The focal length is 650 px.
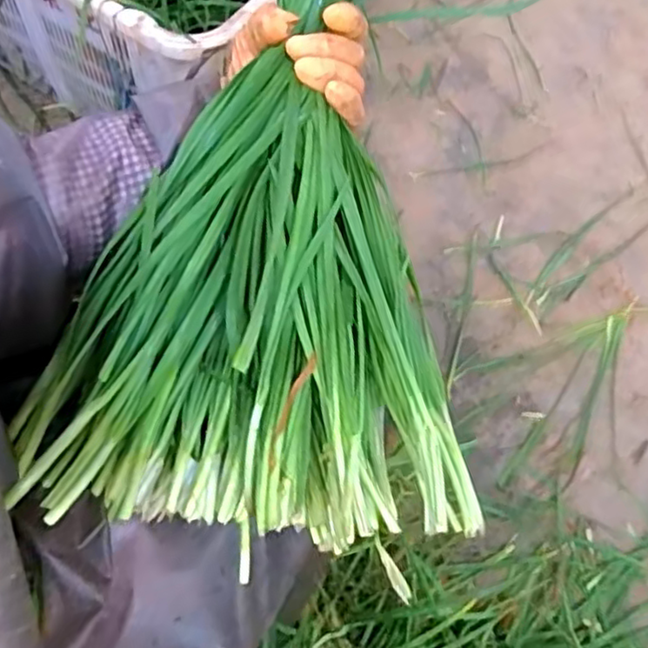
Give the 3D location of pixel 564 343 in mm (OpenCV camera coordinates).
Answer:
(383, 26, 1071)

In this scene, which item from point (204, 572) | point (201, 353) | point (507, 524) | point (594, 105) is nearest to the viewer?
point (201, 353)

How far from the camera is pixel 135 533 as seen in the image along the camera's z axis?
1.516ft

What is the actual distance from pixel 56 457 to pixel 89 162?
0.607 ft

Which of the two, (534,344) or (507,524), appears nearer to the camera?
(507,524)

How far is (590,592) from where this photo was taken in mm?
922

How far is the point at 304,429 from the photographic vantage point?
1.213 feet

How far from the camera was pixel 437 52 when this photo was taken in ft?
4.356

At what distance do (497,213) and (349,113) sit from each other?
2.659 feet

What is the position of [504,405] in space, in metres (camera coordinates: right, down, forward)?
(0.272, 0.119, 1.016)

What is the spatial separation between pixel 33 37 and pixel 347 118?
76.4 cm

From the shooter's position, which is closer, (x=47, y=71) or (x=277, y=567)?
(x=277, y=567)

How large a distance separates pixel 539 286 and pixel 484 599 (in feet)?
1.665

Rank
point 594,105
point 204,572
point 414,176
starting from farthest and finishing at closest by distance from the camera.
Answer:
point 594,105
point 414,176
point 204,572

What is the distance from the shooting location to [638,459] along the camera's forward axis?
1019mm

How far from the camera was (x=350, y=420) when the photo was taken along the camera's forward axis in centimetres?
35.7

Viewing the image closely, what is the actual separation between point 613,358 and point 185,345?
0.879 metres

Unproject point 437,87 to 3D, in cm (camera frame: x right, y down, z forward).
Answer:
(22.6, -47.3, 126.3)

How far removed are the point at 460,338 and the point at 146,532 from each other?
695 mm

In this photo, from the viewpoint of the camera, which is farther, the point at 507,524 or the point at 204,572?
the point at 507,524

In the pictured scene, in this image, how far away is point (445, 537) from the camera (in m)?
0.939

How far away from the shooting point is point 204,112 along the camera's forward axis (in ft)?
1.336

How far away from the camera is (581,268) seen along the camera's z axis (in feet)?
3.743
